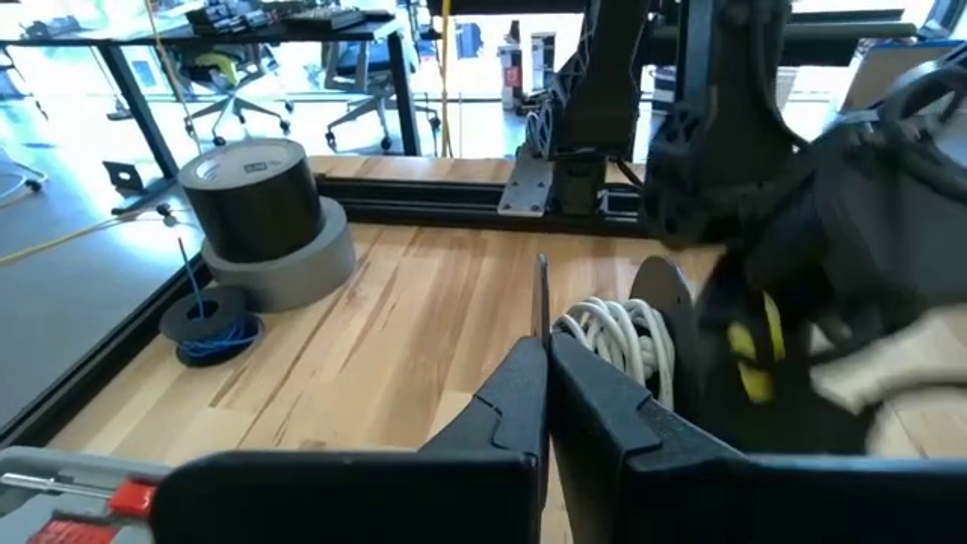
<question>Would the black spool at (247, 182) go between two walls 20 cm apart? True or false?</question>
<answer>True</answer>
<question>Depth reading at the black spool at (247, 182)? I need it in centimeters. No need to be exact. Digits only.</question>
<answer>40</answer>
